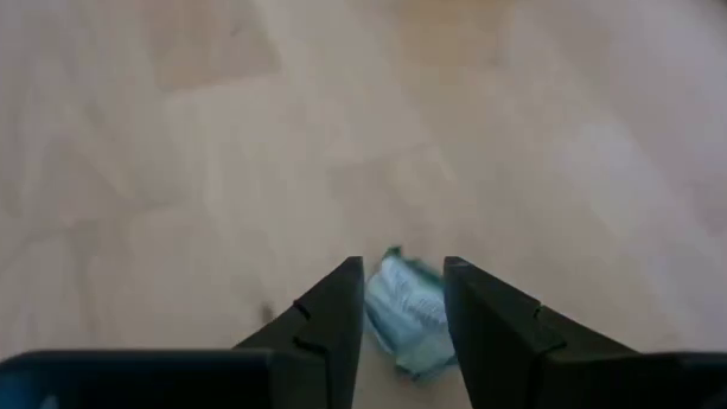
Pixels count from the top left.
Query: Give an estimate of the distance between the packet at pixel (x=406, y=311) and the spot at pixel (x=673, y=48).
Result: I get 21.5 cm.
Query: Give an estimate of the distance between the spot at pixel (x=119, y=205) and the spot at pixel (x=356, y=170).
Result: I get 7.7 cm.
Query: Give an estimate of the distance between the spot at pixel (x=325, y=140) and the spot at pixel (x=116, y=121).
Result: I get 7.2 cm.
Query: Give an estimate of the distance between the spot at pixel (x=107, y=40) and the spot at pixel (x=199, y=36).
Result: I get 3.3 cm.
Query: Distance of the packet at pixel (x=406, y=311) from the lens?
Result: It's about 11.6 cm away.
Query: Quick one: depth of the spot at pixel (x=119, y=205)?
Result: Roughly 11.8 cm from the viewpoint.
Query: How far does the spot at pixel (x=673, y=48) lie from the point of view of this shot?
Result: The depth is 20.7 cm.
